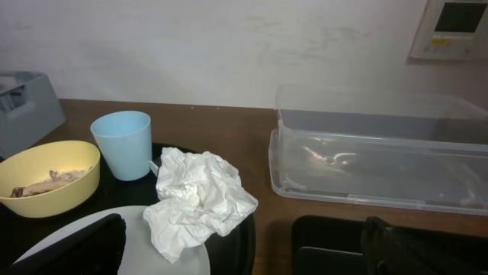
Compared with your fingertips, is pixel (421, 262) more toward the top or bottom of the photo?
bottom

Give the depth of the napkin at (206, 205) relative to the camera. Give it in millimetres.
270

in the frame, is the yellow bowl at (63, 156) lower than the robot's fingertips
no

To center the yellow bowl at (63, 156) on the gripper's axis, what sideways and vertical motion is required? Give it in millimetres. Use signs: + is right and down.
[-265, 106]

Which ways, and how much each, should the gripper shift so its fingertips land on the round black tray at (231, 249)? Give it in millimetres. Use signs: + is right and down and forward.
[-12, 149, 119]

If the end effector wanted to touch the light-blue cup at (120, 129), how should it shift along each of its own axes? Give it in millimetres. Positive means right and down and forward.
[-185, 74, 271]

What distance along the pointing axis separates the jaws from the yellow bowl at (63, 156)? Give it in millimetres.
244

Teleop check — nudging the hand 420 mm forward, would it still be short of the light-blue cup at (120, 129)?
no

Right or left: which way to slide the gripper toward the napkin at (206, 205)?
left

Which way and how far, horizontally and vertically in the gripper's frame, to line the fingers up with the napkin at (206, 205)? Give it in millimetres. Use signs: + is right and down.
[-40, 109]

